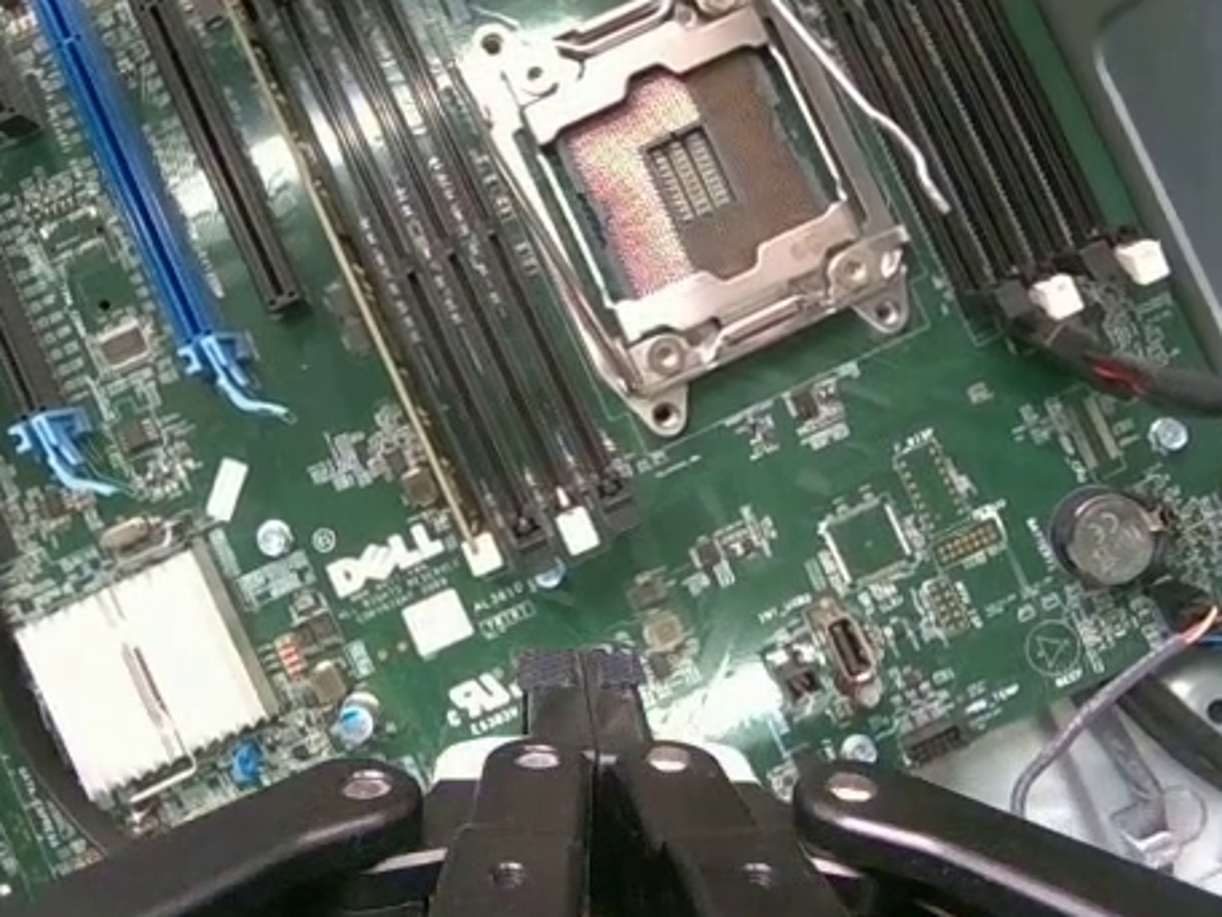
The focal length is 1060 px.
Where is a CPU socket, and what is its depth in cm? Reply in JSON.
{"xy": [703, 202], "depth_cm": 24.2}
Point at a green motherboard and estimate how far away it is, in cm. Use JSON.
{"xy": [864, 618], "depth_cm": 24.1}
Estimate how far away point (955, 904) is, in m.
0.090
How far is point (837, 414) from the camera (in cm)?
24.2
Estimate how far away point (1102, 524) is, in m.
0.235
